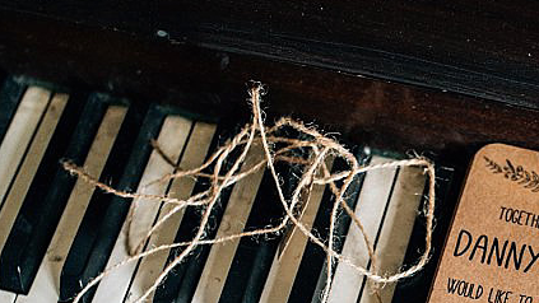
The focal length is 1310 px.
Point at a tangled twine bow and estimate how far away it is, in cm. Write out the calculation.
Pixel: (252, 167)
Endpoints: (64, 164), (431, 218)
Apparent span = √((431 - 64)² + (218 - 164)²) = 371 px
Physical span ≈ 16.1 cm
Depth = focal length · physical span / apparent span = 1310 · 16.1 / 371 = 56.8 cm
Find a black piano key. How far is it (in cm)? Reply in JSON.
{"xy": [413, 287], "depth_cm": 55.7}
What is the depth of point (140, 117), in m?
0.596
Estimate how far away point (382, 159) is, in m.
0.586
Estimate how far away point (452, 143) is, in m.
0.570
